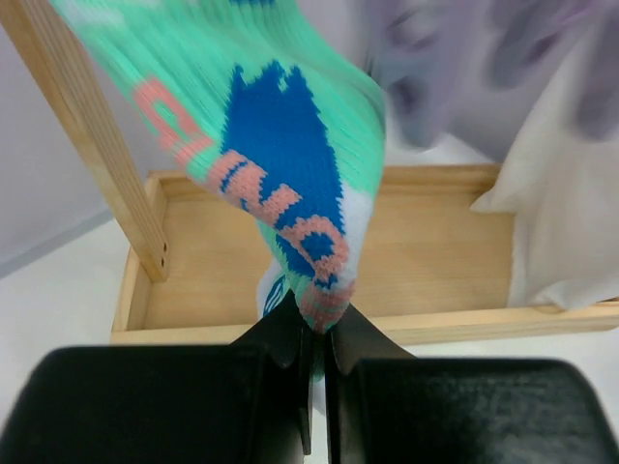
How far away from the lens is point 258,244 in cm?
49.4

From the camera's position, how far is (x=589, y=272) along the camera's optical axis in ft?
1.224

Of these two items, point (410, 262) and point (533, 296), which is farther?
point (410, 262)

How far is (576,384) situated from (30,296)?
0.548m

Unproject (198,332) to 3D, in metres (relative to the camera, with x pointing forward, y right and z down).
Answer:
(0.375, -0.115, 0.099)

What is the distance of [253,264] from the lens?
1.567 feet

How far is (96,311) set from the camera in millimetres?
434

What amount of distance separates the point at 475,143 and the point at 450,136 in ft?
0.145

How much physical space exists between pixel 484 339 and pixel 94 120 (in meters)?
0.451

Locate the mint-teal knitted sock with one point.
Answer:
[280,145]

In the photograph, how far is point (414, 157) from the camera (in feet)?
2.035

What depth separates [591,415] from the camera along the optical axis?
1.21 inches

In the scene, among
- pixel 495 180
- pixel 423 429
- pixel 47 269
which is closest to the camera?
pixel 423 429

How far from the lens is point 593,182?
14.55 inches

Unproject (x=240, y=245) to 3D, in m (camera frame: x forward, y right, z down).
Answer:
(0.493, -0.097, 0.016)

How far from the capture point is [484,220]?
542 mm

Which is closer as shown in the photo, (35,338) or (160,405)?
(160,405)

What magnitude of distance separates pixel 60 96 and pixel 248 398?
11.36 inches
